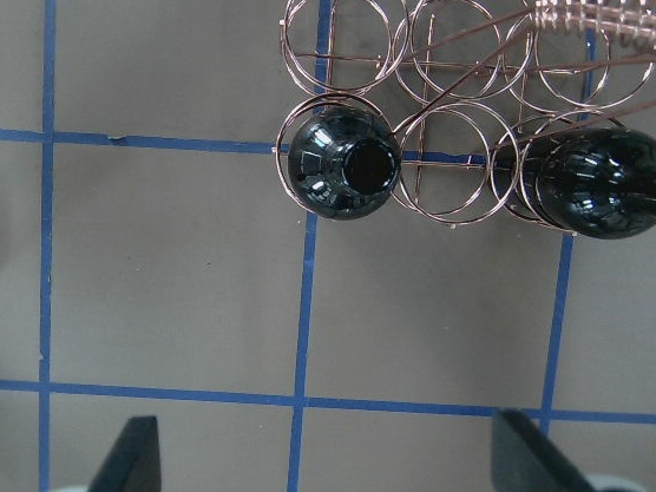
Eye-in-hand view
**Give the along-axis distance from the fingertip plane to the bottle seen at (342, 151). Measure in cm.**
10.3 cm

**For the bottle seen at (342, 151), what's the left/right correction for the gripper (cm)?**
1.6 cm to the right

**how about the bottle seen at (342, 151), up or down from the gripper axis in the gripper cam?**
up

